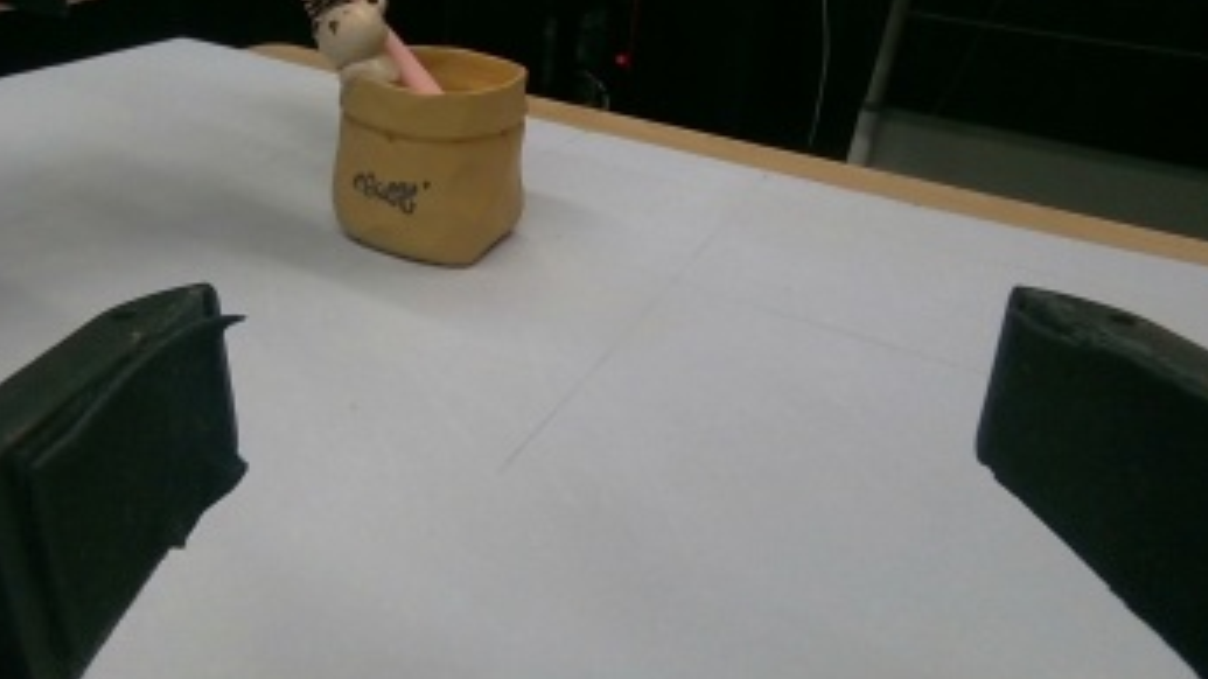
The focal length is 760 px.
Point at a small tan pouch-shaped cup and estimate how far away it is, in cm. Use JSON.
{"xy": [425, 180], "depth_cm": 30.4}
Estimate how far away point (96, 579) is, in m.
0.065
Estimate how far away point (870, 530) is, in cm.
20.8
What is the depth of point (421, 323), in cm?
28.8
